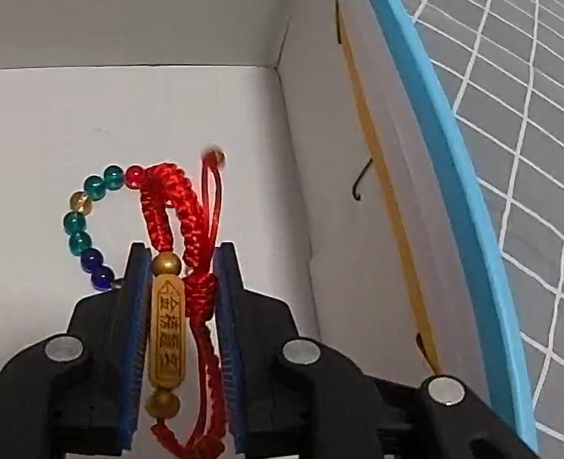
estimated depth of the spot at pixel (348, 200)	167mm
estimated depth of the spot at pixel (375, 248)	147mm
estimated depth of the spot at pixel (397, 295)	135mm
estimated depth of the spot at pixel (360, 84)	145mm
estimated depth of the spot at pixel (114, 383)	76mm
